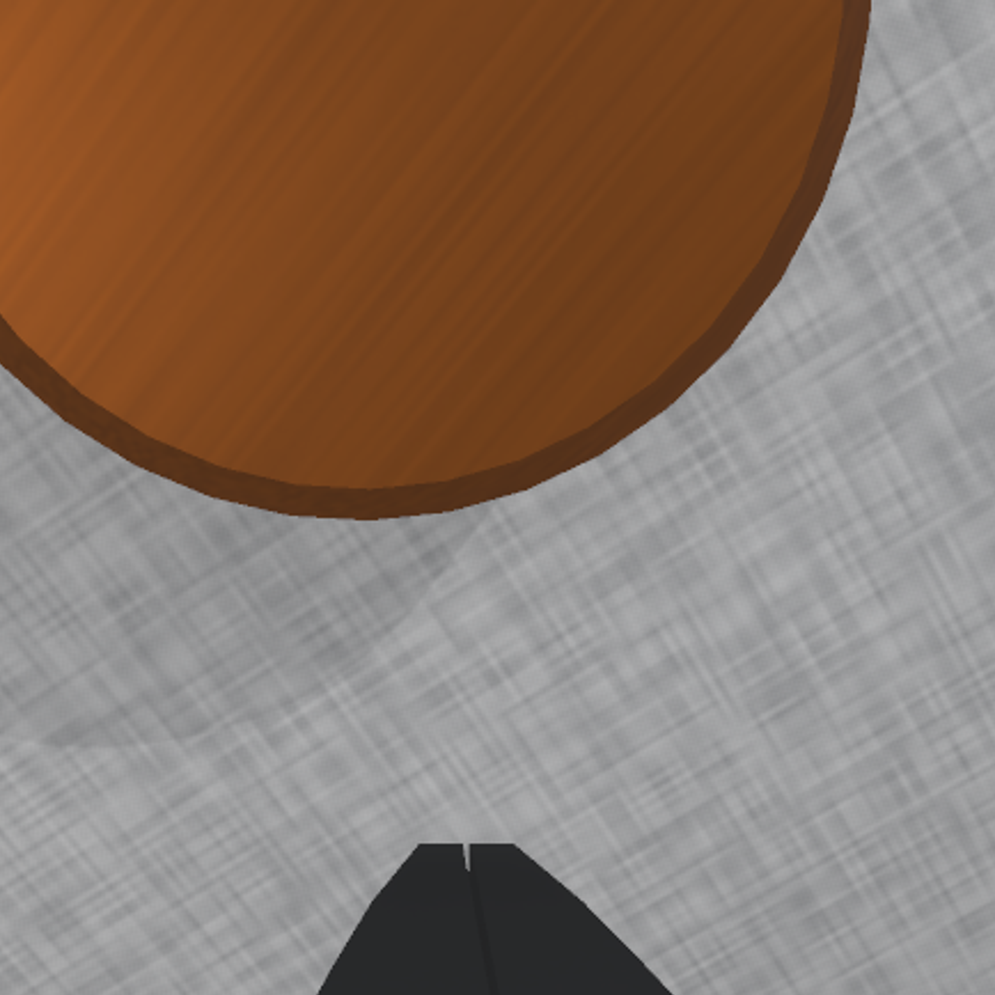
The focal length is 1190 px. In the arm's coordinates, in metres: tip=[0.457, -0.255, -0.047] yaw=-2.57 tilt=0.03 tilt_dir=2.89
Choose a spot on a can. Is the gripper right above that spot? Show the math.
Can: at (356, 218)
Spot straight below the gripper: (425, 672)
Gap right in the picture ≈ -0.008 m
Gap up in the picture ≈ 0.055 m
Picture right, in the arm's axes = (cos(yaw), sin(yaw)) = (cos(-2.57), sin(-2.57)) = (-0.841, -0.541)
Picture up, in the arm's axes = (-sin(yaw), cos(yaw)) = (0.541, -0.841)
Move = gap right · picture right + gap up · picture up = -0.008 · (-0.841, -0.541) + 0.055 · (0.541, -0.841) = (0.036, -0.042) m
New position = tip + move = (0.457, -0.255) + (0.036, -0.042) = (0.493, -0.297) m
Length of the move = √(0.036² + (-0.042)²) = 0.055 m
Lined up (within 0.02 m)? 0.055 ≥ 0.02, so no
